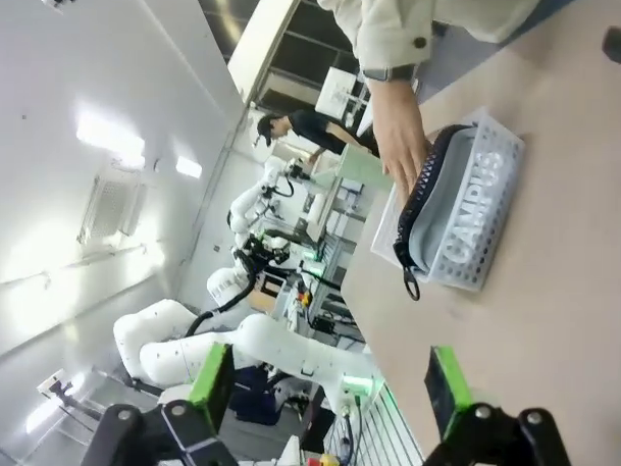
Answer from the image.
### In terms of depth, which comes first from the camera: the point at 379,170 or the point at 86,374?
Pretty sure it's the point at 379,170.

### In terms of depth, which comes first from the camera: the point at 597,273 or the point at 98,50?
Pretty sure it's the point at 597,273.

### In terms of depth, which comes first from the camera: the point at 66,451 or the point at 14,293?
Pretty sure it's the point at 14,293.

